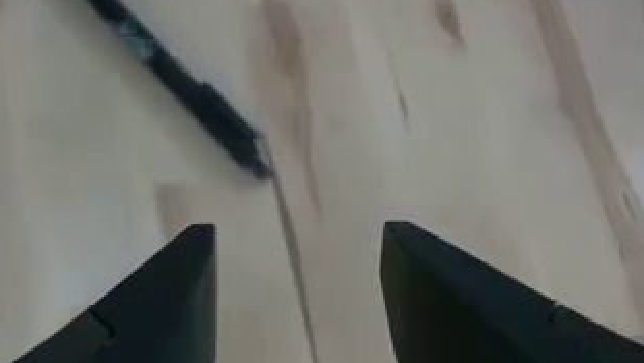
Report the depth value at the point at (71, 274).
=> 23 centimeters
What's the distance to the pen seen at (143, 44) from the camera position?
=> 25 centimeters
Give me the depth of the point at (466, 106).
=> 27 centimeters
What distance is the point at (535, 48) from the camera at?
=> 27 centimeters
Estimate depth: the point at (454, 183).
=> 26 centimeters
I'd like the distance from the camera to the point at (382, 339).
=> 25 centimeters
